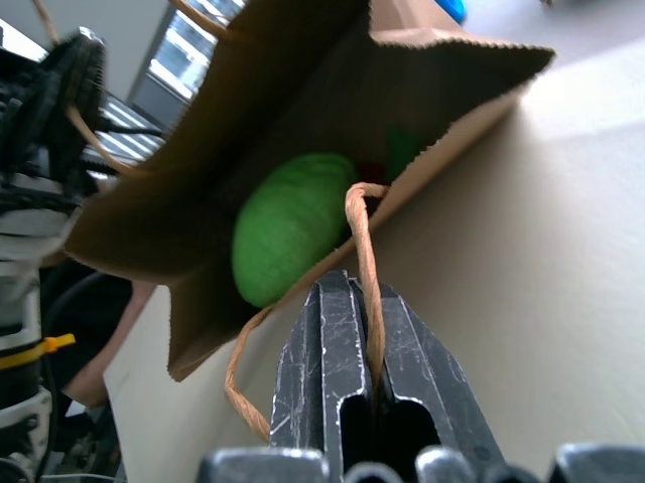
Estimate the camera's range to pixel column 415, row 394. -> 0.058 meters.
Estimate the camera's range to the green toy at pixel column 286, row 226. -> 0.203 meters.
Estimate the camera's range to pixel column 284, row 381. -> 0.062 meters.
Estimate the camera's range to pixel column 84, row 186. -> 0.205 meters.
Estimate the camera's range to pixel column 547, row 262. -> 0.163 meters.
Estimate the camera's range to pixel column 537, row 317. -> 0.156 meters.
